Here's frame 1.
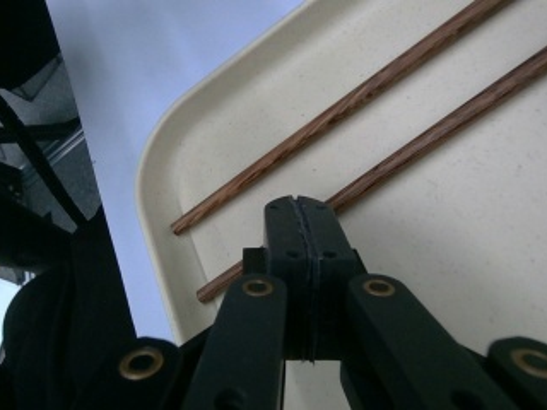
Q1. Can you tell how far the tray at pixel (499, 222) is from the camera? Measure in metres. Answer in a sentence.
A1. From the viewpoint of this photo, the tray at pixel (499, 222) is 0.096 m away.

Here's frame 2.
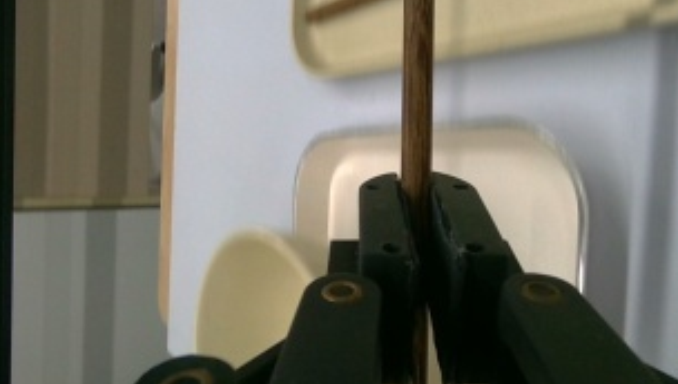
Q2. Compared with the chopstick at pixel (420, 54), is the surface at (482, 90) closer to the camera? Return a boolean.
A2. False

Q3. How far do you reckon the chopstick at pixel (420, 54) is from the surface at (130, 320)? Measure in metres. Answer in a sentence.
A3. Measured in 3D, the distance from the chopstick at pixel (420, 54) to the surface at (130, 320) is 1.465 m.

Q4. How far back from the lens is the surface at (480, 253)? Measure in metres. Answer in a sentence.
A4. The camera is separated from the surface at (480, 253) by 0.075 m.

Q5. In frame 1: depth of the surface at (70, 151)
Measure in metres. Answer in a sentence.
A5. The depth of the surface at (70, 151) is 1.203 m.

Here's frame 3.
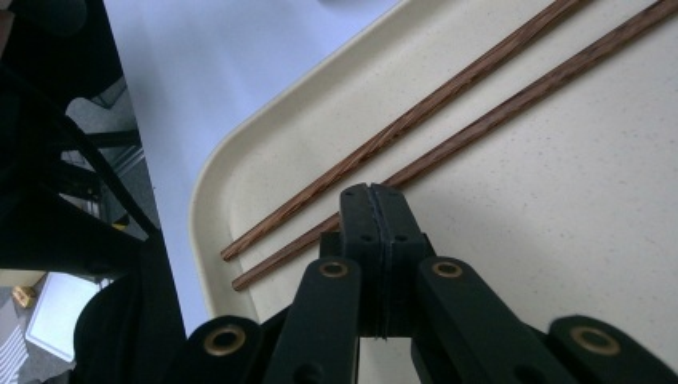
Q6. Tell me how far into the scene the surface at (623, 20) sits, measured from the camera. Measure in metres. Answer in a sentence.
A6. The surface at (623, 20) sits 0.104 m from the camera.

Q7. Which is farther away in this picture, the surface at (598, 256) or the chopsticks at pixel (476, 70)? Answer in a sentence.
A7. Out of the surface at (598, 256) and the chopsticks at pixel (476, 70), the one further from the camera is the chopsticks at pixel (476, 70).

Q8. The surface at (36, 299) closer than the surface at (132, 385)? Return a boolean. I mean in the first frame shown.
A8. False

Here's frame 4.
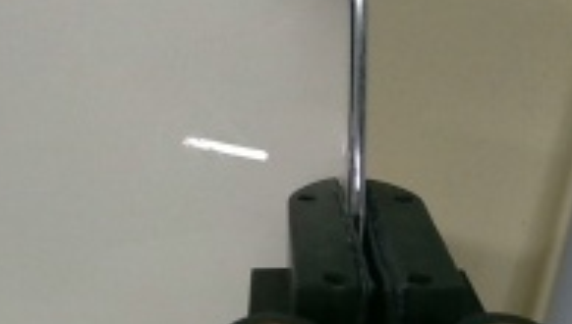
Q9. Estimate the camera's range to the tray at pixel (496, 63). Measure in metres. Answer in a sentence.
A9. The distance from the camera to the tray at pixel (496, 63) is 0.183 m.

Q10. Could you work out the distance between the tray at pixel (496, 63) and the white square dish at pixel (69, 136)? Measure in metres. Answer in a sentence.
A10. The distance from the tray at pixel (496, 63) to the white square dish at pixel (69, 136) is 0.118 m.

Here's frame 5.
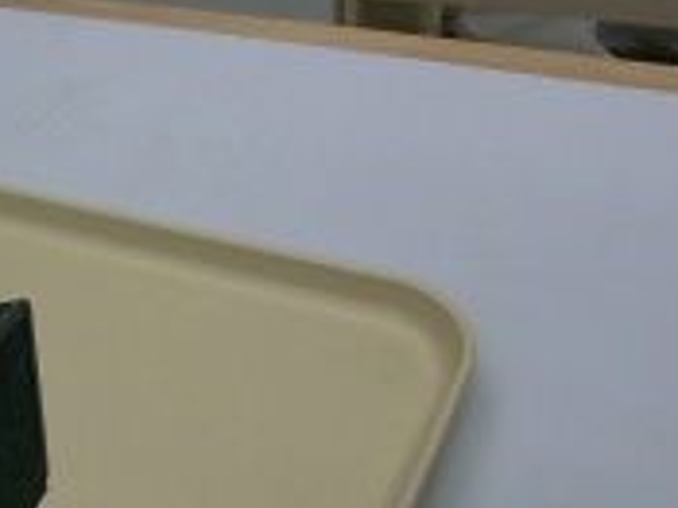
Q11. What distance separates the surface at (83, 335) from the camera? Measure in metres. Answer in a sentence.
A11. The surface at (83, 335) lies at roughly 0.248 m from the camera.

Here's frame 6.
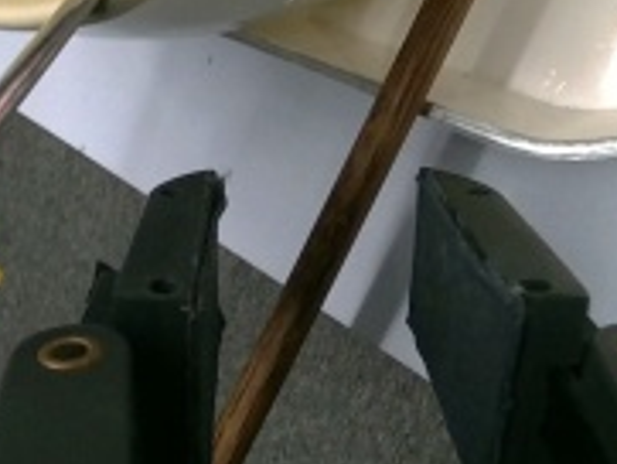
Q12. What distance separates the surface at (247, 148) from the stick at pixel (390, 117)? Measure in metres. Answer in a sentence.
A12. distance from the surface at (247, 148) to the stick at pixel (390, 117) is roughly 0.059 m

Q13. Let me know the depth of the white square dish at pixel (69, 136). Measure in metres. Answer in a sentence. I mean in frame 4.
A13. The white square dish at pixel (69, 136) lies at roughly 0.162 m from the camera.

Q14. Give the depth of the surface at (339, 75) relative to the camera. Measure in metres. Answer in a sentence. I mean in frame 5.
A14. Along the camera's viewing axis, the surface at (339, 75) is 0.423 m out.

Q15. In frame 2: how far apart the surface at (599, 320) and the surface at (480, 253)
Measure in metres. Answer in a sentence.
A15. The segment joining the surface at (599, 320) and the surface at (480, 253) has a length of 0.019 m.

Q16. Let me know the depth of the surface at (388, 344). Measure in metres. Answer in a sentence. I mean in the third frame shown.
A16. The surface at (388, 344) is at a depth of 0.104 m.

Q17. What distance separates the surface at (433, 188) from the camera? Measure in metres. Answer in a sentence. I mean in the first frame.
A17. Along the camera's viewing axis, the surface at (433, 188) is 0.105 m out.

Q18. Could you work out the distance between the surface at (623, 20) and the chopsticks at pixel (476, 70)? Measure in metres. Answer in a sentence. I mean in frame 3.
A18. The real-world distance between the surface at (623, 20) and the chopsticks at pixel (476, 70) is approximately 0.042 m.

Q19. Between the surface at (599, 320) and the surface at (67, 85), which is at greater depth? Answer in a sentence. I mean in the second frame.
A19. Between the surface at (599, 320) and the surface at (67, 85), the more distant from the lens is the surface at (67, 85).

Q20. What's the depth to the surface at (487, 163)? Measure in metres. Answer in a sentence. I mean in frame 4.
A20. Seen from the camera, the surface at (487, 163) lies at a depth of 0.170 m.

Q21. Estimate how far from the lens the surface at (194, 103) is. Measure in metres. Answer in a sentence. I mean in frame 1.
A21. Seen from the camera, the surface at (194, 103) lies at a depth of 0.139 m.

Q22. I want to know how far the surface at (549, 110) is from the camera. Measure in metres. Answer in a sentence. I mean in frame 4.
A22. The estimated depth of the surface at (549, 110) from the camera is 0.171 m.

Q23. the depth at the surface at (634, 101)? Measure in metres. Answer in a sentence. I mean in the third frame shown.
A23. The camera sees the surface at (634, 101) at a depth of 0.096 m.

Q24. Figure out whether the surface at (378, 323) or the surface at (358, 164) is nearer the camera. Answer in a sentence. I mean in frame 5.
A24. Of the surface at (358, 164) and the surface at (378, 323), the camera is closer to the surface at (378, 323).

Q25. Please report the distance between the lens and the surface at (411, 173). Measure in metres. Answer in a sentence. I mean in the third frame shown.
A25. Seen from the camera, the surface at (411, 173) lies at a depth of 0.116 m.

